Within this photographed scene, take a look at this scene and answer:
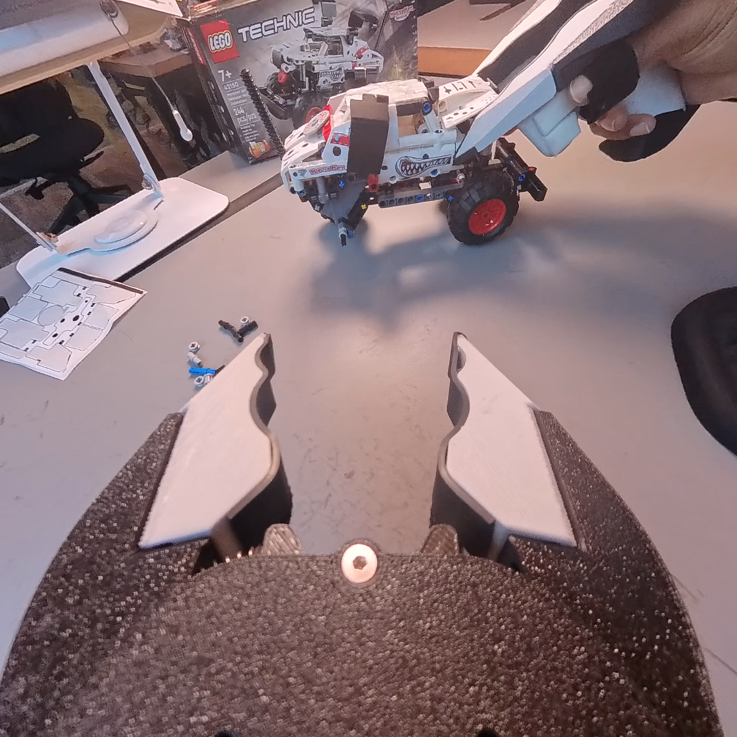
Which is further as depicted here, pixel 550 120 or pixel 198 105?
pixel 198 105

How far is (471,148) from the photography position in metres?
0.214

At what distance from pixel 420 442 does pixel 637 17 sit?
0.247 m

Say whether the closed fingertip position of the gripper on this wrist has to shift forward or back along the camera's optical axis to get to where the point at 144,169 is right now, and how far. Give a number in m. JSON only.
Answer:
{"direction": "forward", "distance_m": 0.228}

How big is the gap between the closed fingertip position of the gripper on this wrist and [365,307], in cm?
10.7

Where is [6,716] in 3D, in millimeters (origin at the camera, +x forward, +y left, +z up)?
(114, 133, -128)

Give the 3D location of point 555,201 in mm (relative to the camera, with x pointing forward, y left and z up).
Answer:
(295, -178, 160)

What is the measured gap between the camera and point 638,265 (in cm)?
23.6

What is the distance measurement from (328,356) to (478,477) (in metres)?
0.172

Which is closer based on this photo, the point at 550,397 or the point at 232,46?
the point at 550,397

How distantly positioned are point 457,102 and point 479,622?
0.281 meters

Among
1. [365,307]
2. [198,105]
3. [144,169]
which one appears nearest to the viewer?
[365,307]

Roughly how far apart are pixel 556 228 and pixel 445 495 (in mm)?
293

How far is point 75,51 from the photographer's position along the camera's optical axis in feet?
0.829

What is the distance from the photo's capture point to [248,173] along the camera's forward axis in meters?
0.426

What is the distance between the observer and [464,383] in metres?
0.102

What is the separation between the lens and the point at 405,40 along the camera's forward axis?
396mm

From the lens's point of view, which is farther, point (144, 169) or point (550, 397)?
point (144, 169)

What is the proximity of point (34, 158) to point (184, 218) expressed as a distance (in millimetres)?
1910

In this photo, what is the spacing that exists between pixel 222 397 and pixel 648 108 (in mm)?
321

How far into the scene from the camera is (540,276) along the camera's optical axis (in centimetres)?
24.4

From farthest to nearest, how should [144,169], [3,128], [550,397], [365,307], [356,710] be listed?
1. [3,128]
2. [144,169]
3. [365,307]
4. [550,397]
5. [356,710]

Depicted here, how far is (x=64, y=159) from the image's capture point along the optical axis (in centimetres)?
150.3

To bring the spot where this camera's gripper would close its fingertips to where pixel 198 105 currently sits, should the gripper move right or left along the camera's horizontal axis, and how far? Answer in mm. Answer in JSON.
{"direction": "left", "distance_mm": 977}

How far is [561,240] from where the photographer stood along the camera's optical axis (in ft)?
0.866

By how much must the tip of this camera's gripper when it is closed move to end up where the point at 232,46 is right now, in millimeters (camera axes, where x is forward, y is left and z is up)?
(197, 153, 349)

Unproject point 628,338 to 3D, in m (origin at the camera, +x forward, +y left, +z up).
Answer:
(0.203, -0.171, 0.020)
